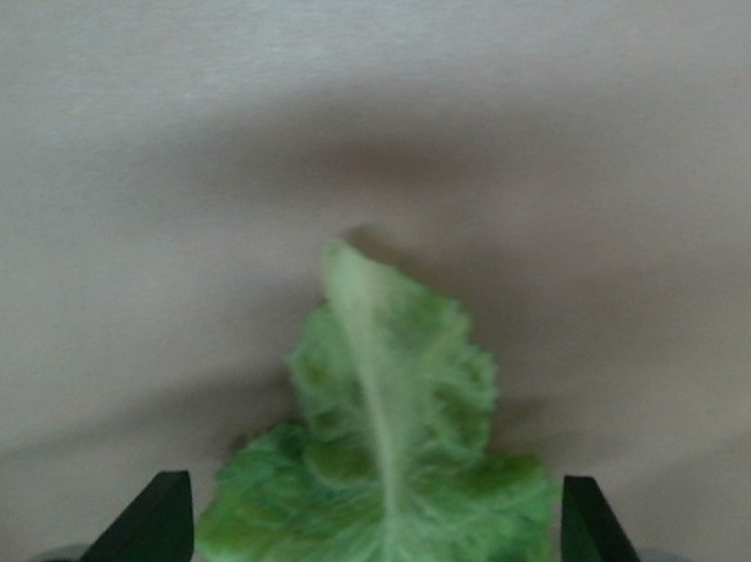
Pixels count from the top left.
Input: Report fingertip-to-leaf located at column 364, row 527 range.
Output: approx. 3.7 cm
